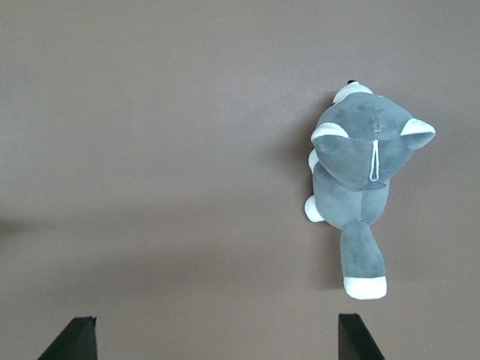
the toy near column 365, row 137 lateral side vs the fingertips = right
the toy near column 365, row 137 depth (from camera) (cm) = 45.9
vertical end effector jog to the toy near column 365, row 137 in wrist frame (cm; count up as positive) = +6.3
